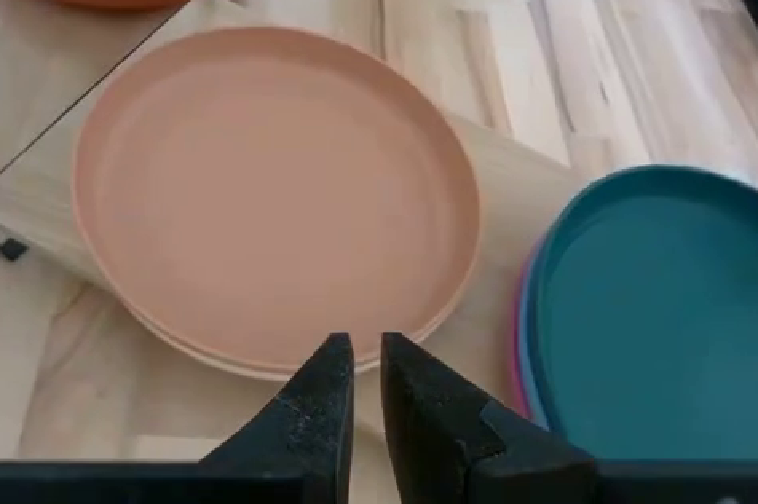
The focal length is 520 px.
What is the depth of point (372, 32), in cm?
40.1
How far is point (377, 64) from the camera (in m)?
0.280
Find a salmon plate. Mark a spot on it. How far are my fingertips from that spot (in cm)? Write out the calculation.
Where the fingertips would meet: pixel (372, 351), depth ≈ 10.9 cm
Salmon plate: pixel (278, 181), depth ≈ 26.0 cm
Forward = object depth − fingertip depth = 26.0 − 10.9 = 15.1 cm
Right of the fingertips ≈ -3.2 cm
Down from the fingertips ≈ -6.0 cm
Straight-line distance = √(forward² + right² + down²) = √(15.1² + (-3.2)² + (-6.0)²) = 16.6 cm
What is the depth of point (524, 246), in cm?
27.5
